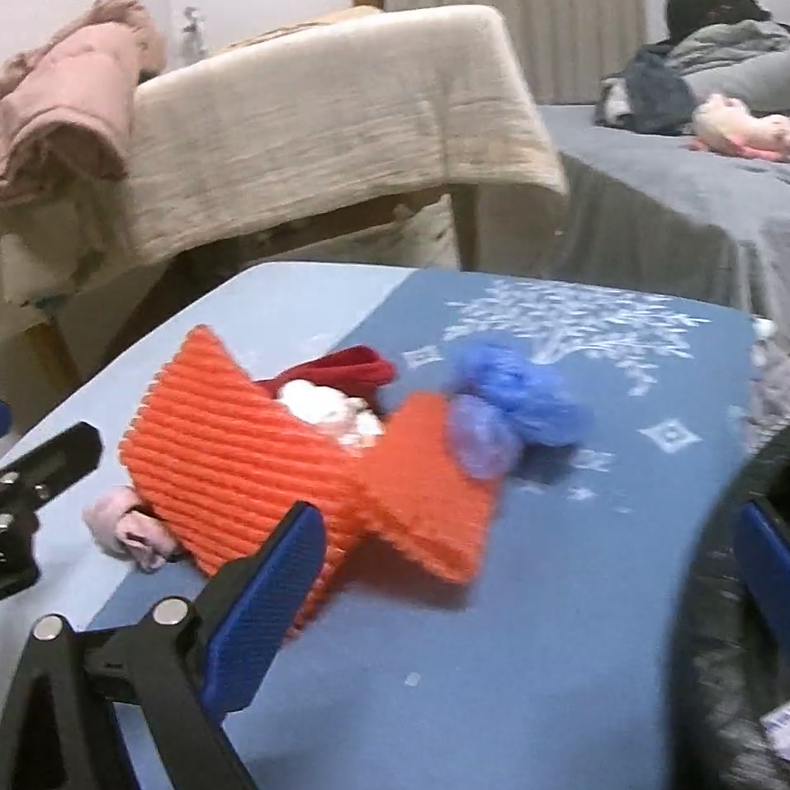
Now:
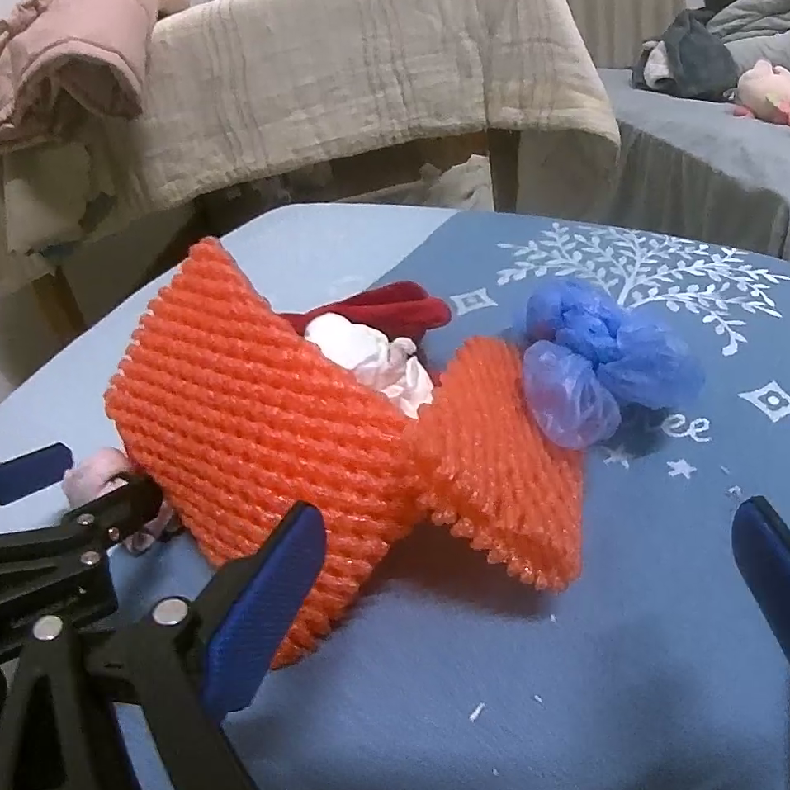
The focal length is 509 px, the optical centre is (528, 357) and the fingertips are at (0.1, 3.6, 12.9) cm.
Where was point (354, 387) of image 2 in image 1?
[317, 436]
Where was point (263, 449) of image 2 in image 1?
[249, 482]
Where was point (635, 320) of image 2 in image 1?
[543, 374]
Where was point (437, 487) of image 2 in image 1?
[368, 506]
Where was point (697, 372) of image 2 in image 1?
[586, 417]
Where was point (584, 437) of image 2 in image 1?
[491, 471]
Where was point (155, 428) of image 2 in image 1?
[162, 472]
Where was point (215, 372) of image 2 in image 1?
[210, 427]
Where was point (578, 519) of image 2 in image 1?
[485, 533]
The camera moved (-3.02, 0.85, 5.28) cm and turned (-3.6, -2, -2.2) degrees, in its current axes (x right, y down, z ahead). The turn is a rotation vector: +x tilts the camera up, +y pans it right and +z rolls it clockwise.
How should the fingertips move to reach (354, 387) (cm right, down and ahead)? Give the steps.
In image 1: (317, 436)
Lens distortion: too large to triangulate
Depth: about 15.5 cm
Right of the camera: about -5.5 cm
Down from the camera: about 0.9 cm
Offset = (right, down, depth) - fingertips = (-5.5, 0.9, 15.5) - (0.1, 3.6, 12.9) = (-5.6, -2.7, 2.6) cm
Between the fingers? no
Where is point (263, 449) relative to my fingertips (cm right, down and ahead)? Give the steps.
In image 1: (249, 482)
Lens distortion: too large to triangulate
Depth: about 14.8 cm
Right of the camera: about -8.7 cm
Down from the camera: about 3.0 cm
Offset = (right, down, depth) - fingertips = (-8.7, 3.0, 14.8) - (0.1, 3.6, 12.9) = (-8.8, -0.6, 1.9) cm
Between the fingers? no
